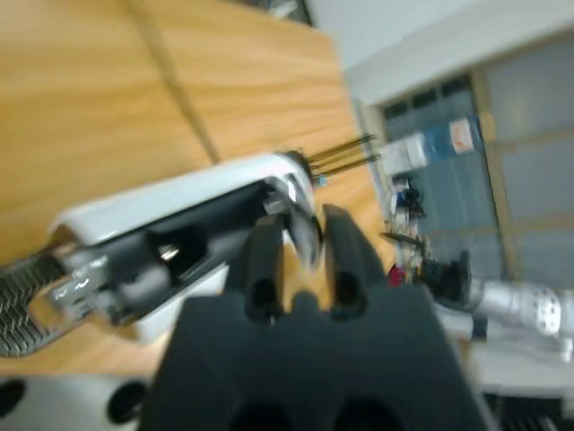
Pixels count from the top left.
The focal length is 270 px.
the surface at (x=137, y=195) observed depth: 6.8 inches.
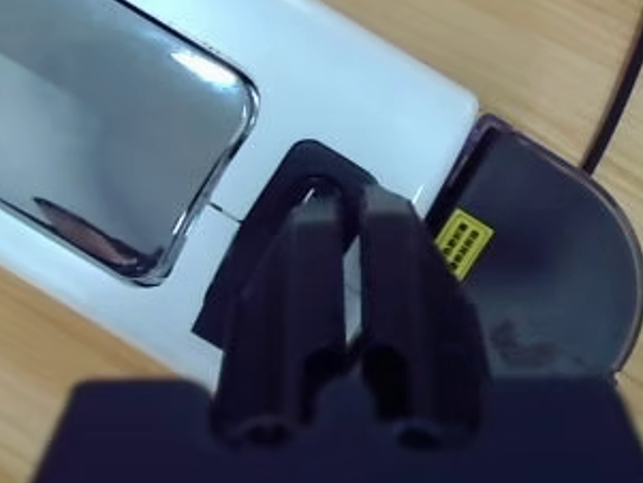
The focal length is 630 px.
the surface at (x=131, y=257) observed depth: 5.3 inches.
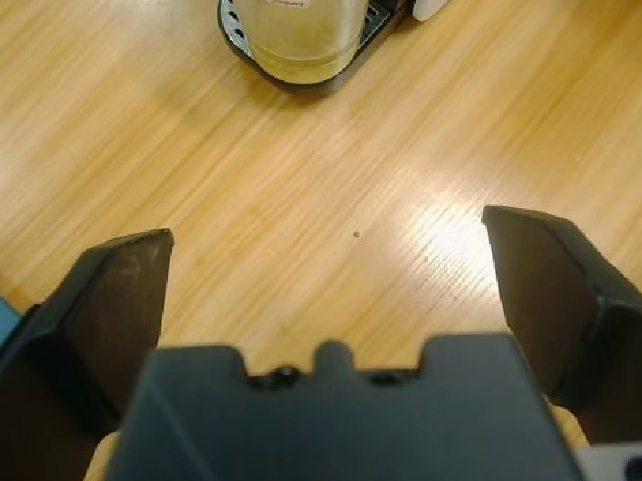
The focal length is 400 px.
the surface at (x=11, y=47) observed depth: 9.8 inches.
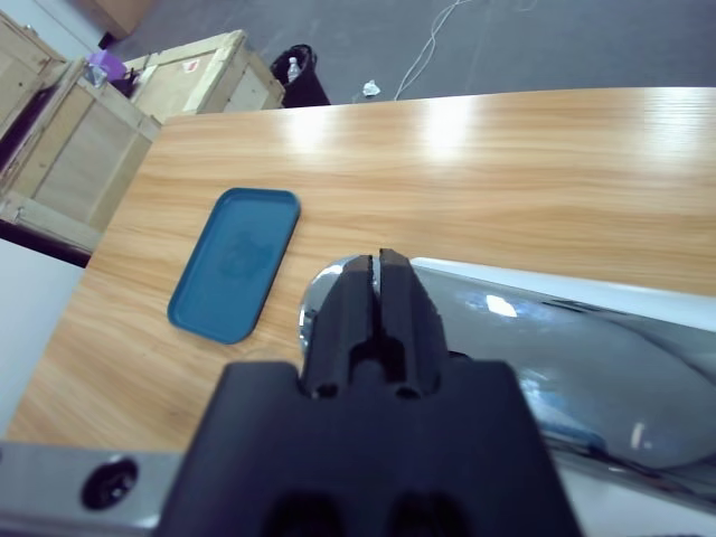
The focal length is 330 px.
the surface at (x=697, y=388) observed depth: 3.7 inches.
